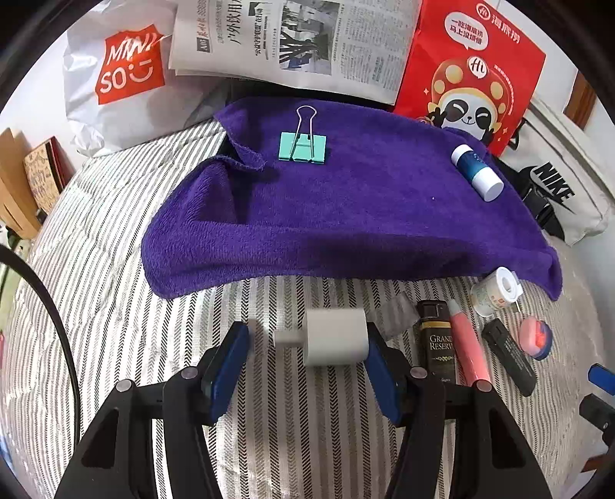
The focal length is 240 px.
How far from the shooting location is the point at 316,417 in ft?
0.335

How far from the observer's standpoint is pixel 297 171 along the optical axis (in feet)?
0.623

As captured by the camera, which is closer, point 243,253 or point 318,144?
point 243,253

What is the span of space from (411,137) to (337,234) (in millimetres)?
230

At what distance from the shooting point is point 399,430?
0.323 feet

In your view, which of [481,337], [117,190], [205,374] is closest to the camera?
[205,374]

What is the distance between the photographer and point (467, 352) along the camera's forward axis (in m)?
0.115

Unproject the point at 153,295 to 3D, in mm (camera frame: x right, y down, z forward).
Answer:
(-94, 18, 126)

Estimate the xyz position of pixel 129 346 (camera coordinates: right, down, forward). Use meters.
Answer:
(-0.104, 0.048, 0.107)

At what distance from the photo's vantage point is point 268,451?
9.0cm

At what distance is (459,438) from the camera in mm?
52

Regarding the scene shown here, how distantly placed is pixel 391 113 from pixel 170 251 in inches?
11.12

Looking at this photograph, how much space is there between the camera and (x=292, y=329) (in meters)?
0.124

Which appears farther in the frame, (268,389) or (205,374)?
(268,389)

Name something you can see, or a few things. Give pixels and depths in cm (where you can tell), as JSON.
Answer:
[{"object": "purple towel", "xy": [345, 215], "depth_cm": 16.9}, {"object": "black bottle", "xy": [438, 341], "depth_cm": 11.9}, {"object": "green binder clip", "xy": [303, 146], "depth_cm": 19.2}, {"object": "black lighter", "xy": [510, 354]}, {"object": "white charger plug", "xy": [333, 337], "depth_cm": 10.0}, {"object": "blue-white tube", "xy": [476, 172], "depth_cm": 21.0}]

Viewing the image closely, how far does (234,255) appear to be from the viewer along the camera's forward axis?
0.364 feet

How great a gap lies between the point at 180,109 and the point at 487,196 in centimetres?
37.7

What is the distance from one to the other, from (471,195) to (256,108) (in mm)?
262
